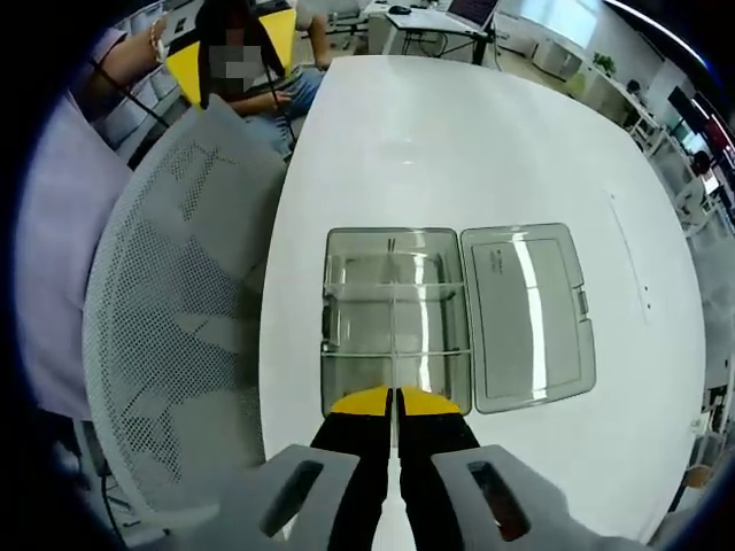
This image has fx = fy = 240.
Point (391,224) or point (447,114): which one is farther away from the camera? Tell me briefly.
Comparing how far point (391,224) and point (447,114) are from the camera, the farther is point (447,114).
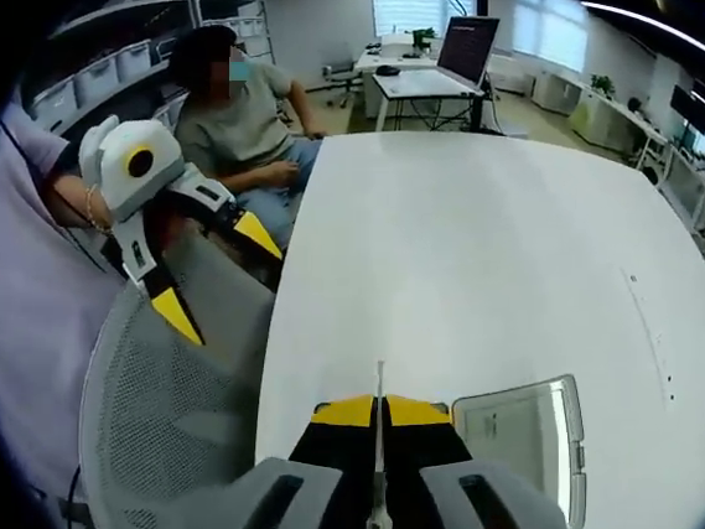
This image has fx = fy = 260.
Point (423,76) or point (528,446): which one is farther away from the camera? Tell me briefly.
Comparing how far point (423,76) and point (528,446) are from the camera, the farther is point (423,76).
